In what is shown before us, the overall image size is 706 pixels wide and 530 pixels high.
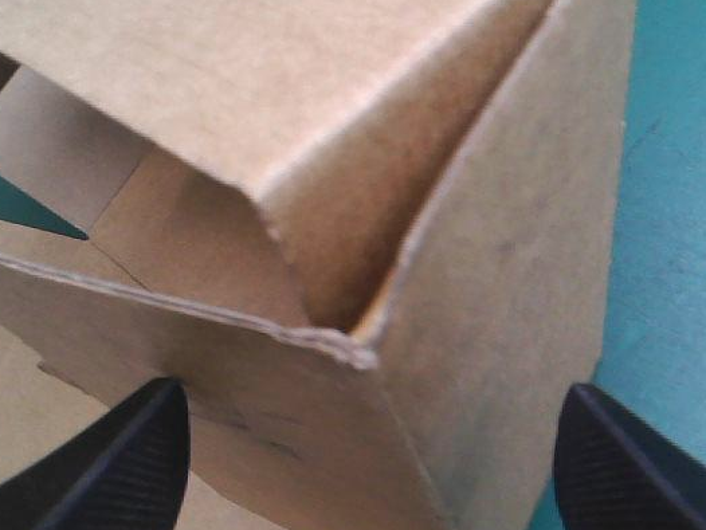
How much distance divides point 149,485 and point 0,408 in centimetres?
31.0

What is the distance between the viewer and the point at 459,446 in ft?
0.407

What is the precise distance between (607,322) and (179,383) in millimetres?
190

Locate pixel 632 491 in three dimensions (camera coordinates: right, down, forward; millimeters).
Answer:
(39, 31, 92)

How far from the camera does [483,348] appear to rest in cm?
11.9

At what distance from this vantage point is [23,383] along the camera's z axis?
1.202ft

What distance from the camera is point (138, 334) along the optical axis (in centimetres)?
11.1

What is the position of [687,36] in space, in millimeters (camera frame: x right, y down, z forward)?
(144, -98, 284)

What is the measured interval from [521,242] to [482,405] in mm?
34

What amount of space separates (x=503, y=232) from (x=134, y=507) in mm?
70

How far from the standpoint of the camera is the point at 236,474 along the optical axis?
0.666 feet

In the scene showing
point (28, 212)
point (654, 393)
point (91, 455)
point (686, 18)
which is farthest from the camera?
point (28, 212)

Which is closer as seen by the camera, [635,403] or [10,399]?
[635,403]

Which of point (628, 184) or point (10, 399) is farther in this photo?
point (10, 399)

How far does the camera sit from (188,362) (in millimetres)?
113

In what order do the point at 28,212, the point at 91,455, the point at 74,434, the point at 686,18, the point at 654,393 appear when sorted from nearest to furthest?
the point at 91,455, the point at 654,393, the point at 686,18, the point at 74,434, the point at 28,212

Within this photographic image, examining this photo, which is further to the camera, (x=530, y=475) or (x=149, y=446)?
(x=530, y=475)

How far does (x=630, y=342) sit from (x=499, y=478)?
11.4 cm

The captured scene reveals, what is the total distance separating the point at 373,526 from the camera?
0.173m

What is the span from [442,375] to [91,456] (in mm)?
52

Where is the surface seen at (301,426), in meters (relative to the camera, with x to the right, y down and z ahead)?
(-0.009, 0.028, 0.116)

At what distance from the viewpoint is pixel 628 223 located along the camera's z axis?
0.267 meters

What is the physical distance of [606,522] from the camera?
100 millimetres
